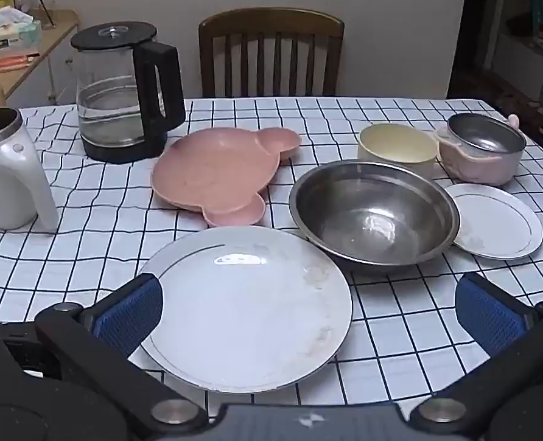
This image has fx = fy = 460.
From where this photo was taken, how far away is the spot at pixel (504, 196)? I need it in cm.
58.8 cm.
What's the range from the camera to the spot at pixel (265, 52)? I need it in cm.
142.1 cm.
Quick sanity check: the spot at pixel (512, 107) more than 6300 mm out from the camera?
No.
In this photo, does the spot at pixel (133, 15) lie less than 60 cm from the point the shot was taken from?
No.
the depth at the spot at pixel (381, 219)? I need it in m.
0.569 m.
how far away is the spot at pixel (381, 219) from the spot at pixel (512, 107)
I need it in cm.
260.7 cm.
